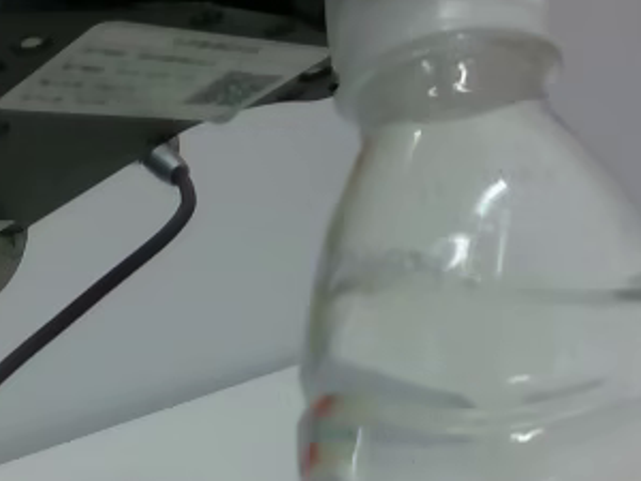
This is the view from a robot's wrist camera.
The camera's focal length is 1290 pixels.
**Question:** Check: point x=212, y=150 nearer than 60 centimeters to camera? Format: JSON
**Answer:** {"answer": false}

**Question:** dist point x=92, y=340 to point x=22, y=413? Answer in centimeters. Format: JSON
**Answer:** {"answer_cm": 6}

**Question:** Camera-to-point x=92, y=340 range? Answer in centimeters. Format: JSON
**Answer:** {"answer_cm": 77}

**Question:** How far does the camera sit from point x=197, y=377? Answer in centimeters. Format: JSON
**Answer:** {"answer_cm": 80}

